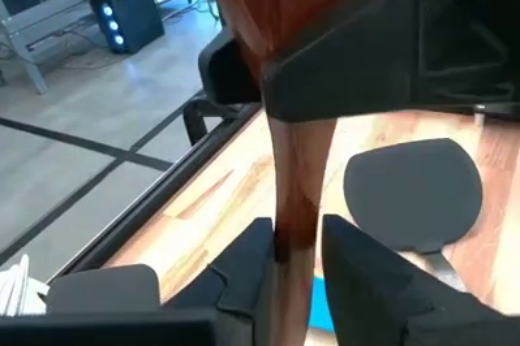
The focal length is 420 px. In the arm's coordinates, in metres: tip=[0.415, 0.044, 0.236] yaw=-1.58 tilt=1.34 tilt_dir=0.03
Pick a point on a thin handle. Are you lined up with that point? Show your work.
Thin handle: pixel (292, 206)
Where the gripper would land if lowered straight down: (302, 236)
Offset right in the picture ≈ -0.001 m
Offset up in the picture ≈ -0.009 m (as if seen from straight overhead; perspective puts the point's pixel above the landing spot)
Picture right, in the arm's axes = (cos(yaw), sin(yaw)) = (cos(-1.58), sin(-1.58)) = (-0.009, -1.000)
Picture up, in the arm's axes = (-sin(yaw), cos(yaw)) = (1.000, -0.009)
Move = offset right × picture right + offset up × picture up = -0.001 × (-0.009, -1.000) + (-0.009) × (1.000, -0.009) = (-0.009, 0.001) m
Goal = tip + move = (0.415, 0.044) + (-0.009, 0.001) = (0.406, 0.045) m
Length of the move = √((-0.009)² + 0.001²) = 0.009 m
Lined up (within 0.02 m)? 0.009 < 0.02, so yes
